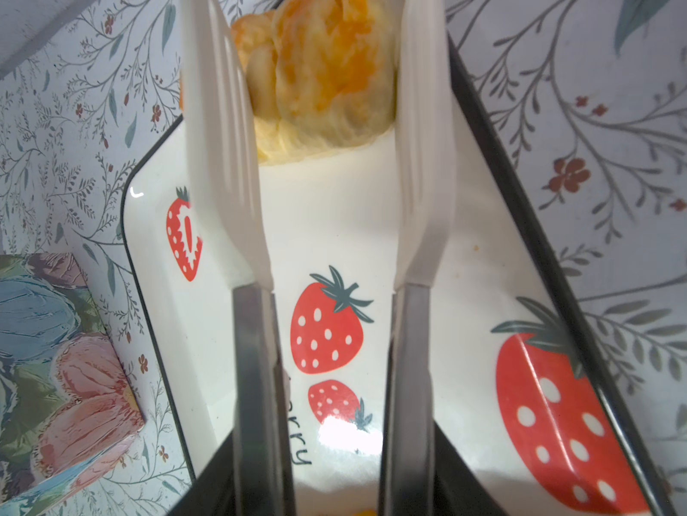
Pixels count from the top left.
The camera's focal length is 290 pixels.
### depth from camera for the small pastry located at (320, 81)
It's roughly 10.7 centimetres from the lens.

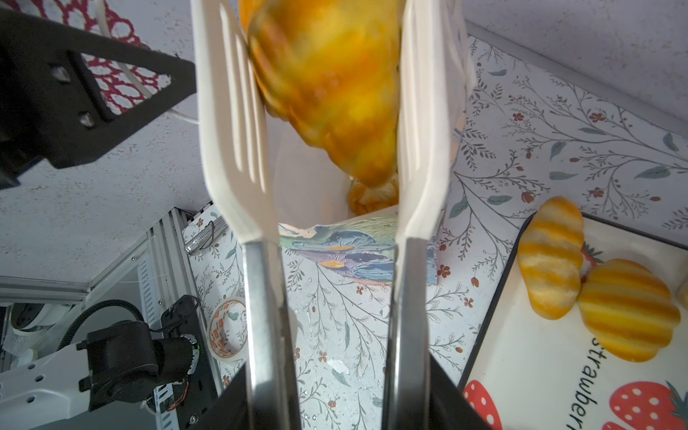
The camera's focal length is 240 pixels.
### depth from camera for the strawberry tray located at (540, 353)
It's roughly 27.3 centimetres from the lens.

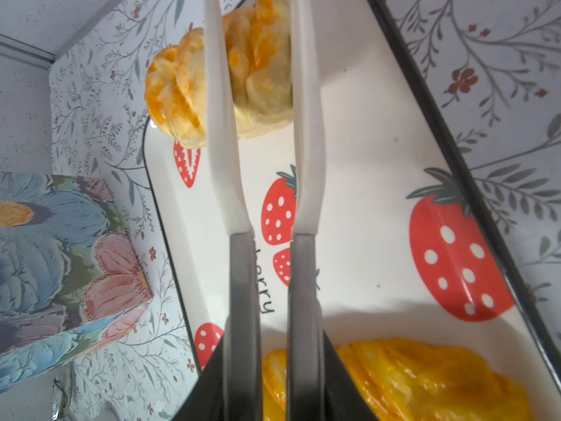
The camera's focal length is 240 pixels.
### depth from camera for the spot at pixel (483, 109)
It's roughly 12.7 centimetres from the lens.

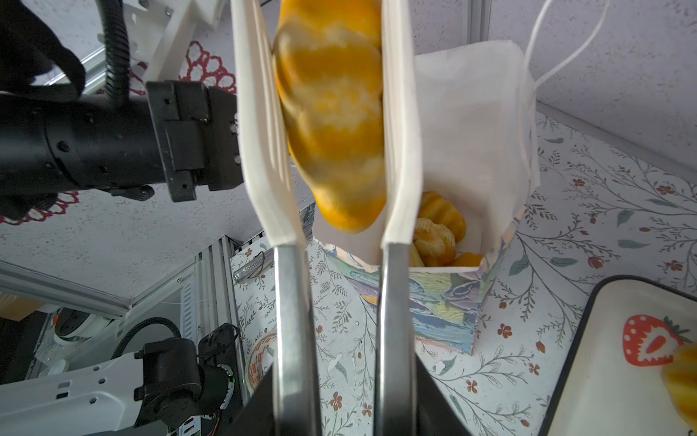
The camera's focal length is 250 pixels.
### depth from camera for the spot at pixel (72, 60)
It's roughly 13.6 centimetres from the lens.

